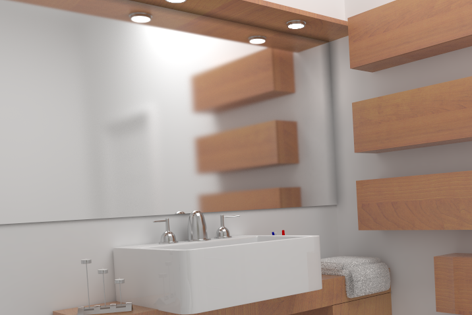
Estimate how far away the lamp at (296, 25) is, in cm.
281.5
